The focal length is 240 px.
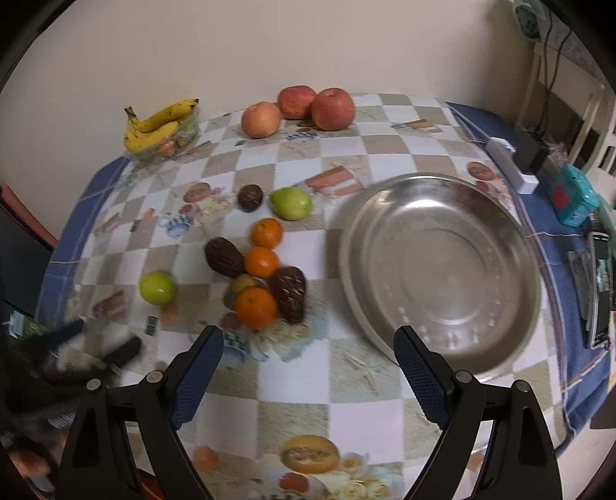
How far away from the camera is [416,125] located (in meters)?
0.354

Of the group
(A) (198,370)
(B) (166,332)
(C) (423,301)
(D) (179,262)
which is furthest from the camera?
(D) (179,262)

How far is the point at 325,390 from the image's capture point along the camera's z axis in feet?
0.630

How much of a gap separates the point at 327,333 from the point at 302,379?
0.164ft

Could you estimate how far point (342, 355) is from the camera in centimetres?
20.6

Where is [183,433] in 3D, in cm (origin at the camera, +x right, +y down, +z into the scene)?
(-13.2, 18.1, 17.9)

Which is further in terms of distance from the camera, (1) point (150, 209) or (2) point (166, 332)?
(1) point (150, 209)

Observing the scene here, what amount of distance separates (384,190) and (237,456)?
32.2 cm

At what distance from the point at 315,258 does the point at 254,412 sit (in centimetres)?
17.1

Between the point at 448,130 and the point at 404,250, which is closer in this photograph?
the point at 404,250

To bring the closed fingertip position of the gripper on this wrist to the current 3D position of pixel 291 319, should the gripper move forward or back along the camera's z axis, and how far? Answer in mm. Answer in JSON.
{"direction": "forward", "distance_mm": 86}

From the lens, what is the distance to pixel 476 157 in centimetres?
28.2

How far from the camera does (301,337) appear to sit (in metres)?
0.219

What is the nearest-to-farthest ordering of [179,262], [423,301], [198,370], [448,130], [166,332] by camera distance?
[198,370], [423,301], [166,332], [179,262], [448,130]

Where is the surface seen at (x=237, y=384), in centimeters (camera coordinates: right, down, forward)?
(-6.8, 11.8, 20.4)

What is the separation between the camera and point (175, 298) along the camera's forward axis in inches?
10.17

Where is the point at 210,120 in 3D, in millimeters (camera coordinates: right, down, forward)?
(-237, -354, 470)

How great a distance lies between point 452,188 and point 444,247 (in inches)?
3.15

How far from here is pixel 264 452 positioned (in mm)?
166

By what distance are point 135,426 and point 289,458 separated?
196 mm

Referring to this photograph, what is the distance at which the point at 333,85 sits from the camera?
412mm

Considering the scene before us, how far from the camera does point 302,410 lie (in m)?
0.185

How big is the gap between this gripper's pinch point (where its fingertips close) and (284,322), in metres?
0.103

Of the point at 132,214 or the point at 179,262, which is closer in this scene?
the point at 179,262

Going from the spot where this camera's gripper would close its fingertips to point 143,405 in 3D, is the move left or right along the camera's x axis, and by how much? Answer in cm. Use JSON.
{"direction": "left", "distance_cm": 5.3}

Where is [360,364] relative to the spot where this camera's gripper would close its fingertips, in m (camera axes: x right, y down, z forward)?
(0.047, 0.055, 0.069)

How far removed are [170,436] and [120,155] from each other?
843 mm
